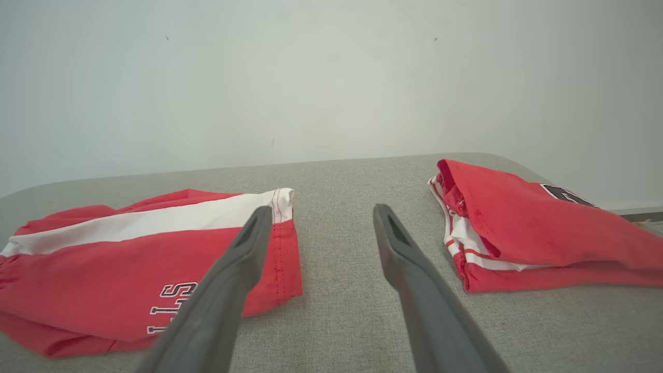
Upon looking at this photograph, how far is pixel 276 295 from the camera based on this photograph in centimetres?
18.3

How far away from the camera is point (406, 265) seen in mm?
80

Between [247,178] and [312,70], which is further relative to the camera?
[312,70]

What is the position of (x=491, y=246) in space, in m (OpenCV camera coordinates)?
(0.136, 0.035, 0.214)

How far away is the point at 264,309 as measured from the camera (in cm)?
18.6

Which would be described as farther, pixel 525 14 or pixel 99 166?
pixel 99 166

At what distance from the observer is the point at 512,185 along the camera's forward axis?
0.276 meters

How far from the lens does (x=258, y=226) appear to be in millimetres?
96

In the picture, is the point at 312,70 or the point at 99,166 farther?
the point at 99,166

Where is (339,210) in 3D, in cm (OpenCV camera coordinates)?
(0.9, 0.6, 31.9)

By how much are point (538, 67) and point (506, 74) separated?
0.242ft

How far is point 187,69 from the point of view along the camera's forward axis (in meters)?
0.561

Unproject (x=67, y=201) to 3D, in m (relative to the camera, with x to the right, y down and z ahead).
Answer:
(-0.420, -0.006, 0.387)

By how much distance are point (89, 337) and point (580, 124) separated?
0.973 metres

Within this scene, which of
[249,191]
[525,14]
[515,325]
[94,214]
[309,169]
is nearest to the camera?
[515,325]

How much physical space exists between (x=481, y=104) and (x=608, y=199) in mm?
537

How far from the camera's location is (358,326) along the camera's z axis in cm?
19.9

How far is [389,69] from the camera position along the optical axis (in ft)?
1.856

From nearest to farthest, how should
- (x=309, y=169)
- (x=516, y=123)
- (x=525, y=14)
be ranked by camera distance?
1. (x=309, y=169)
2. (x=525, y=14)
3. (x=516, y=123)

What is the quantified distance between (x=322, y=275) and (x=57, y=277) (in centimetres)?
22.5

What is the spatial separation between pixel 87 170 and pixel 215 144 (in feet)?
1.231

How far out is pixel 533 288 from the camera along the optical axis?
21.4cm

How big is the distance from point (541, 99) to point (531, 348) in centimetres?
65.1
